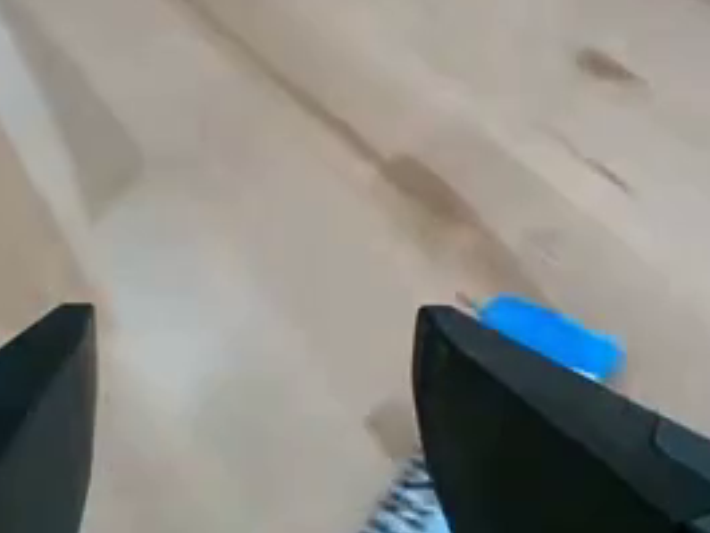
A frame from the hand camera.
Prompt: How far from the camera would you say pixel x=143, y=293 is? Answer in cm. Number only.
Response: 28.9

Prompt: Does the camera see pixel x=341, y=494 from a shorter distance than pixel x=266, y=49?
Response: yes

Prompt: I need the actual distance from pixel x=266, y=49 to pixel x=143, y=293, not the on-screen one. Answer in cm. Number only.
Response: 10.9

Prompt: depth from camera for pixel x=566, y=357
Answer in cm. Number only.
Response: 23.4

